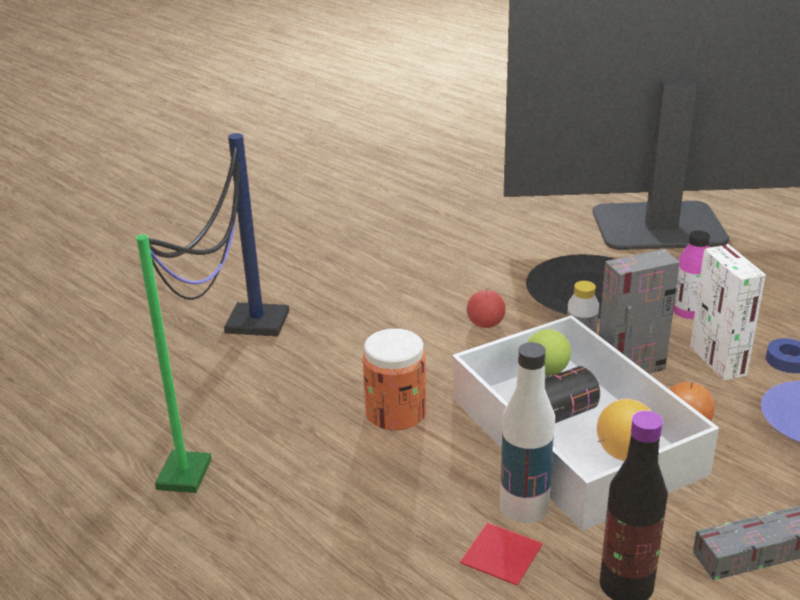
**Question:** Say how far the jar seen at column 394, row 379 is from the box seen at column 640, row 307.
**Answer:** Between the jar seen at column 394, row 379 and the box seen at column 640, row 307, the distance is 36 cm.

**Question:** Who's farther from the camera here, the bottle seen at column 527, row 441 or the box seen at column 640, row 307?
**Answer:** Depth comparison of the bottle seen at column 527, row 441 and the box seen at column 640, row 307: the farther is the box.

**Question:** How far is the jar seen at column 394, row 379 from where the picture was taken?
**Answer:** The z-distance from the camera to the jar seen at column 394, row 379 is 133 cm.

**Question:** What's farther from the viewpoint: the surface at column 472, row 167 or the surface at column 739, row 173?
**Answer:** Between the surface at column 472, row 167 and the surface at column 739, row 173, the more distant from the lens is the surface at column 472, row 167.

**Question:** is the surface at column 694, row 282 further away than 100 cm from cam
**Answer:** yes

